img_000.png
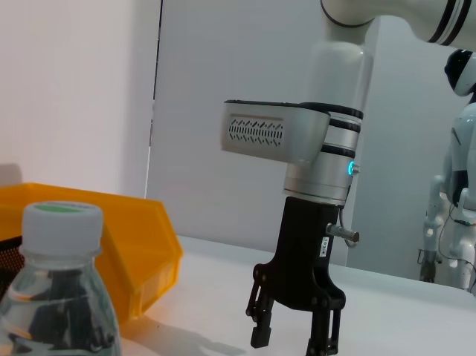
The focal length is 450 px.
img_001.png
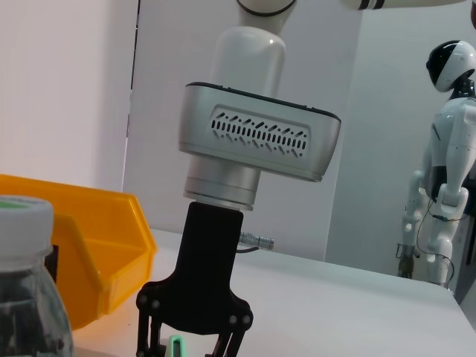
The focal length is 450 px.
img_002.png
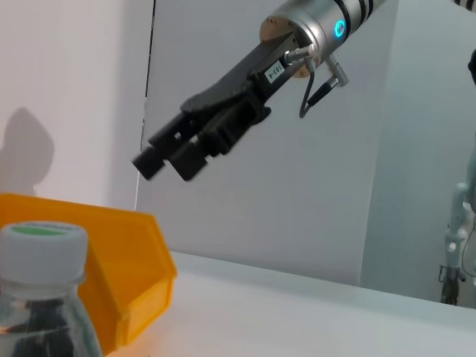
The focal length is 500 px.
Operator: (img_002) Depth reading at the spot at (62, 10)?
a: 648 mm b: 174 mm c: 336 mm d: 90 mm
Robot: a
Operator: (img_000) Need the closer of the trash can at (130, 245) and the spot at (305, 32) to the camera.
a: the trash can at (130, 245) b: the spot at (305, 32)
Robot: a
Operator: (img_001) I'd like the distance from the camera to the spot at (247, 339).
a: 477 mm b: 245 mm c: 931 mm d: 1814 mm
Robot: a
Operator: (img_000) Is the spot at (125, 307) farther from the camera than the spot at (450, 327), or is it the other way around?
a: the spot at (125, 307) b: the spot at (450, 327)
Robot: b
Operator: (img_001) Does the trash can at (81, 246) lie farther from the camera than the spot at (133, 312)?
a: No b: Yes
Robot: a
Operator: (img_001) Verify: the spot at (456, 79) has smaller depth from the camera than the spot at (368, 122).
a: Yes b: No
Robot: a
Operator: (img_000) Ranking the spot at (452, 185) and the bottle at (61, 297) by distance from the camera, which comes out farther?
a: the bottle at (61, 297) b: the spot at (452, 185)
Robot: b
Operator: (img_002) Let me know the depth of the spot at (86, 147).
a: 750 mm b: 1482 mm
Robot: a
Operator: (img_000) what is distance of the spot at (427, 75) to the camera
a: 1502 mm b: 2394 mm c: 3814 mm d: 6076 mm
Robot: b
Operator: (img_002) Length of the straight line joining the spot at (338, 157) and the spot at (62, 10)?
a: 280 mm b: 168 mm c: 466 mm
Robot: c
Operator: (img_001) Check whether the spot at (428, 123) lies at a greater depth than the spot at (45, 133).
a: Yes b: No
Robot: a
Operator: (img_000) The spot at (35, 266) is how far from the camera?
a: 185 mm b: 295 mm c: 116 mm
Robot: a
